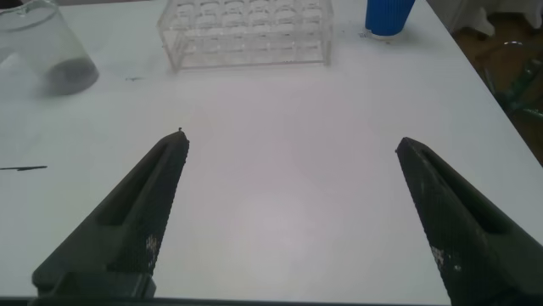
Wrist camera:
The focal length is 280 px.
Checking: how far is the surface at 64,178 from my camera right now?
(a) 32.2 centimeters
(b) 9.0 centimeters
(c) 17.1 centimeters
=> a
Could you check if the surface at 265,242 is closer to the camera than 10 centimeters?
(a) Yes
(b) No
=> b
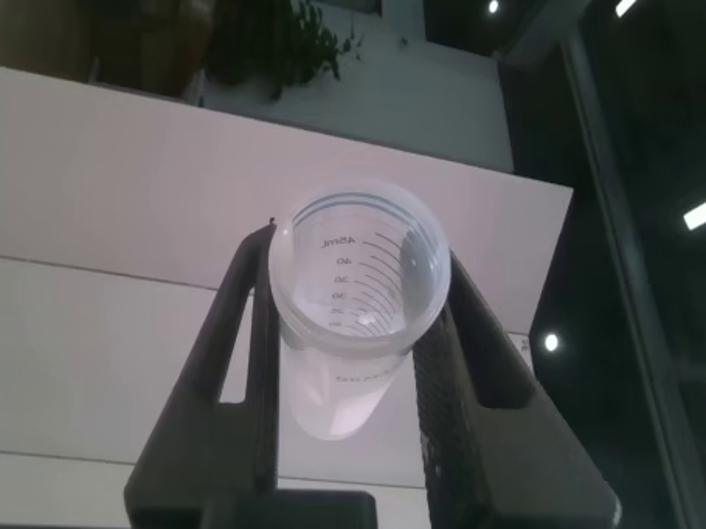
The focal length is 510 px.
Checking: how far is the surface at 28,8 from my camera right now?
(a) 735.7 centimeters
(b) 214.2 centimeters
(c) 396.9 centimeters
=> b
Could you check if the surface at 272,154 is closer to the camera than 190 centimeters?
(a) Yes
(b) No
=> a
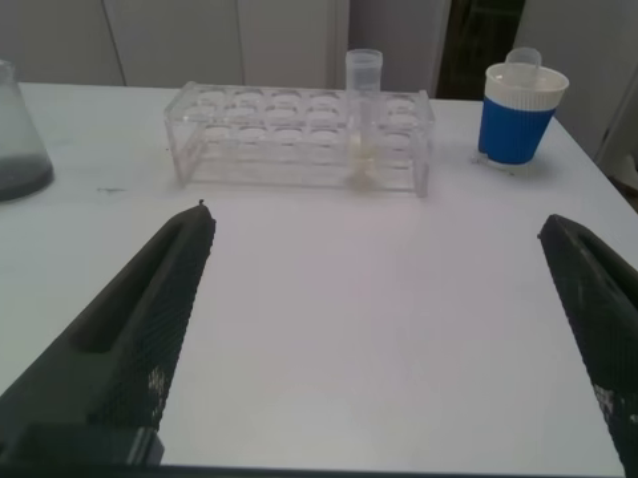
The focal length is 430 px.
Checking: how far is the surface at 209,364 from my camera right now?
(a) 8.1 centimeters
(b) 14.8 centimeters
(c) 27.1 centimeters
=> c
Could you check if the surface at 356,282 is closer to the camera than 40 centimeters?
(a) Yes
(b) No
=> a
